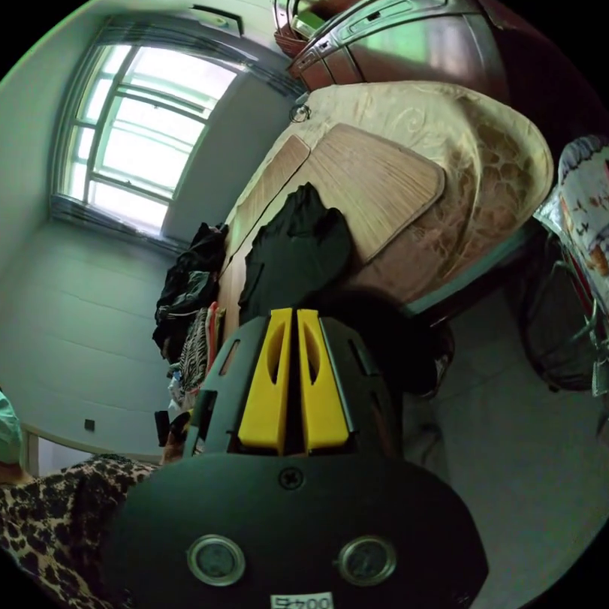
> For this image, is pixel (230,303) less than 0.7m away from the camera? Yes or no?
No.
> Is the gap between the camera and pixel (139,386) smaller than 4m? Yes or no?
Yes.
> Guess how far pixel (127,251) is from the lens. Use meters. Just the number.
2.84
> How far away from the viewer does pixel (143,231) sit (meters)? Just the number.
2.95
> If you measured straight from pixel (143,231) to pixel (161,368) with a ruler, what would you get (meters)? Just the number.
2.42
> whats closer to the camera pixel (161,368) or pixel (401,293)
pixel (401,293)
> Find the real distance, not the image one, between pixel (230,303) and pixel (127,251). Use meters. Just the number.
3.23
